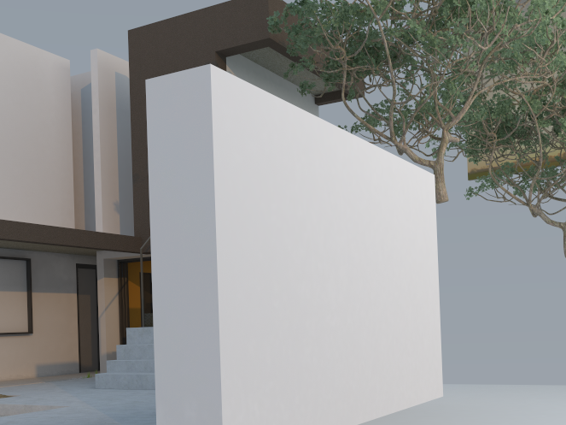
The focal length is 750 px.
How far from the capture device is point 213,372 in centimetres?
431

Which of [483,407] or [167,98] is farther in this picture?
[483,407]

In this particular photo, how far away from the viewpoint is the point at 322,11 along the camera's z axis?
33.1 ft

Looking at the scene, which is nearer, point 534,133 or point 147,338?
point 147,338

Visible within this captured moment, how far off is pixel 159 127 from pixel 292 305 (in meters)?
1.47

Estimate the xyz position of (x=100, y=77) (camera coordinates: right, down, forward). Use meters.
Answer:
(-3.28, -2.39, 13.89)

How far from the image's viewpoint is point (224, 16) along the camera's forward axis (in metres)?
12.2

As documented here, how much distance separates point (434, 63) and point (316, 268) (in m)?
5.28

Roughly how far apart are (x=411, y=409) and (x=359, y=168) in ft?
22.5

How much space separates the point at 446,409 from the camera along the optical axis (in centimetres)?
1193

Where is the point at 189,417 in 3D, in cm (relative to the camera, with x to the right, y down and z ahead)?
(-56, 121, 436)

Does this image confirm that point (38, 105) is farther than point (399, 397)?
Yes

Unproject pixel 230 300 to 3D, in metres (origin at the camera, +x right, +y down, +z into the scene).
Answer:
(-0.31, 0.52, 4.46)

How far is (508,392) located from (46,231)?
911 cm

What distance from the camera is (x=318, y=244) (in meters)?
5.58

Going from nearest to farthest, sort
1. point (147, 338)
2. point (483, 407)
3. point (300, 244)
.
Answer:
1. point (300, 244)
2. point (147, 338)
3. point (483, 407)

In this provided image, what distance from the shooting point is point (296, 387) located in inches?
199

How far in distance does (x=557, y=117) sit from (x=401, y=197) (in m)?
10.2

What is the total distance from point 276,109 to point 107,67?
31.5ft

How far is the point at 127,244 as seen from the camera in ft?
40.2

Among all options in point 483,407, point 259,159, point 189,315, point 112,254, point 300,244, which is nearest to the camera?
point 189,315

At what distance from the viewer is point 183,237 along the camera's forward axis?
4.51 meters

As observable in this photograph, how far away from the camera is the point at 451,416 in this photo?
11.1 m
